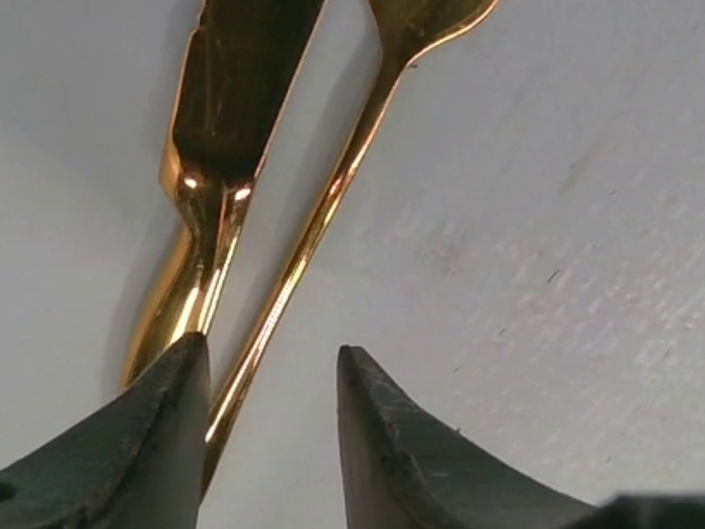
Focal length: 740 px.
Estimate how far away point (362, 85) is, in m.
0.134
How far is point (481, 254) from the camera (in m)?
0.156
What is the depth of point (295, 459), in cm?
20.5
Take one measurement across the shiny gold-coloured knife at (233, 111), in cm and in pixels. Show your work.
Real span ≈ 1.8 cm
Opposite edges: (180, 92), (272, 125)
Span in pixels = √((272 − 180)² + (125 − 92)²) = 98 px
